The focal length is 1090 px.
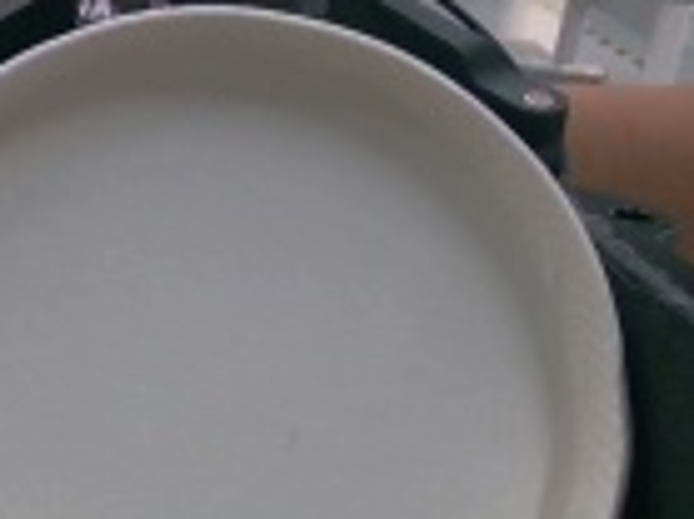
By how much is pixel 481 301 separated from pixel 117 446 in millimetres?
33

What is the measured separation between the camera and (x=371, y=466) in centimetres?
9.1

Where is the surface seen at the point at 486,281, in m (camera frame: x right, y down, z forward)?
(0.011, 0.002, 0.096)

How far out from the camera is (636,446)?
0.096m

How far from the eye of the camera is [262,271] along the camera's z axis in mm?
92

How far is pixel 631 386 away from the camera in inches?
3.81

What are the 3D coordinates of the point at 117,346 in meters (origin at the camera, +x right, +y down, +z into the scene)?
(-0.019, 0.007, 0.089)

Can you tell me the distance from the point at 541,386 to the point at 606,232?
0.017 m

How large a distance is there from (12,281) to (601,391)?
4.8 centimetres

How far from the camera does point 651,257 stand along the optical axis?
0.100 meters

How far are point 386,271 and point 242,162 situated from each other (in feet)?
0.050

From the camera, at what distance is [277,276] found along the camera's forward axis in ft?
0.304

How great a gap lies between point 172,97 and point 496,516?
0.044 metres

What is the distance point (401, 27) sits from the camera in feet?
0.689

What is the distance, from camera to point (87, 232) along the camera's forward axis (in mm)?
89

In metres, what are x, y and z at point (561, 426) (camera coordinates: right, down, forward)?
(0.017, 0.014, 0.094)

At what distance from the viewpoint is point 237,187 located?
0.093m
